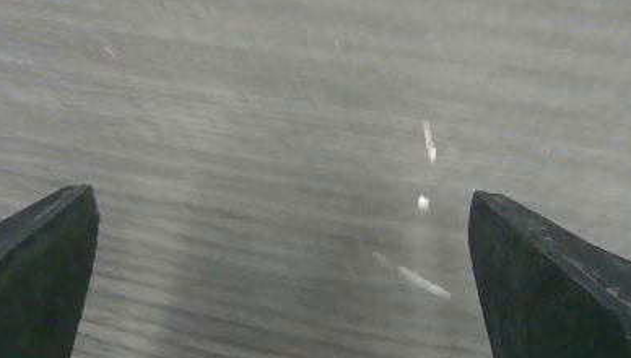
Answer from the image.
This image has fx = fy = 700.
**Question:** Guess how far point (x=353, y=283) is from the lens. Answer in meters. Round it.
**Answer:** Approximately 0.18 m.

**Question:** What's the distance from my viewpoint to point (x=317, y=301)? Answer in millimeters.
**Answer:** Approximately 183 mm.

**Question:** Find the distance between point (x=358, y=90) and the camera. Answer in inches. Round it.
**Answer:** Approximately 8 in.

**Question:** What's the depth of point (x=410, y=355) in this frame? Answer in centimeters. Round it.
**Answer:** Approximately 18 cm.

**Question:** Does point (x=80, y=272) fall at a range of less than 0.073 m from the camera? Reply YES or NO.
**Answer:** NO.

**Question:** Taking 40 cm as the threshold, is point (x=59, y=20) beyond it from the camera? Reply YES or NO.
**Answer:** NO.

